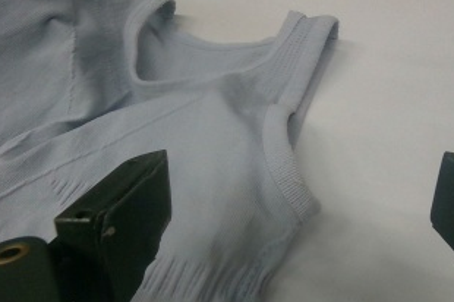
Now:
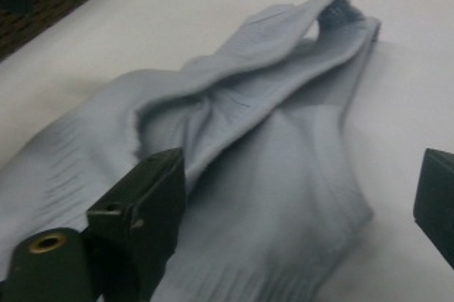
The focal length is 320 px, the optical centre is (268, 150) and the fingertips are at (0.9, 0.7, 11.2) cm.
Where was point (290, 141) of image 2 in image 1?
[239, 137]
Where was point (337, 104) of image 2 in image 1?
[290, 103]
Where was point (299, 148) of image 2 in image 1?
[248, 144]
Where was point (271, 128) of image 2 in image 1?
[221, 122]
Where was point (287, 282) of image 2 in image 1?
[234, 272]
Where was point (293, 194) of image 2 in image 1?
[239, 186]
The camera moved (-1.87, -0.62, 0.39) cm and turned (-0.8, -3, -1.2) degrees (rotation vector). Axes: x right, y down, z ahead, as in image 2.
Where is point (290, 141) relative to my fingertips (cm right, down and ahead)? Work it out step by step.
Match in image 1: (239, 137)
Lens distortion: small
Without the rotation = (239, 137) rotated by (0.8, 3, 1.2) degrees = (256, 132)
Shift in x = 256 − 290 = -34 px
Pixels from centre = 256 − 268 = -12 px
Depth = (focal length × move right − pixels from centre × move ahead) / shift = (320 × (-1.87) − (-12) × 0.39) / (-34) = (-598.4 − (-4.68)) / (-34) = -593.72 / (-34) = 17.5 cm
Right of the camera = (x − centre x) × depth / focal length = (290 − 268) × 17.5 / 320 = 1.2 cm
Down from the camera = (y − centre y) × depth / focal length = (141 − 150) × 17.5 / 320 = -0.5 cm
From the fingertips = (right, down, depth) − fingertips = (1.2, -0.5, 17.5) − (0.9, 0.7, 11.2) = (0.3, -1.2, 6.3) cm
If I closed now, would that point be between the fingertips? no
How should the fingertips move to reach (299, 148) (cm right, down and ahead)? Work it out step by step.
Match in image 1: (248, 144)
Lens distortion: small
Without the rotation = (248, 144) rotated by (0.8, 3, 1.2) degrees = (265, 139)
Shift in x = 265 − 299 = -34 px
Pixels from centre = 265 − 268 = -3 px
Depth = (focal length × move right − pixels from centre × move ahead) / shift = (320 × (-1.87) − (-3) × 0.39) / (-34) = (-598.4 − (-1.17)) / (-34) = -597.23 / (-34) = 17.6 cm
Right of the camera = (x − centre x) × depth / focal length = (299 − 268) × 17.6 / 320 = 1.7 cm
Down from the camera = (y − centre y) × depth / focal length = (148 − 150) × 17.6 / 320 = -0.1 cm
From the fingertips = (right, down, depth) − fingertips = (1.7, -0.1, 17.6) − (0.9, 0.7, 11.2) = (0.8, -0.8, 6.4) cm
If I closed now, would that point be between the fingertips? no
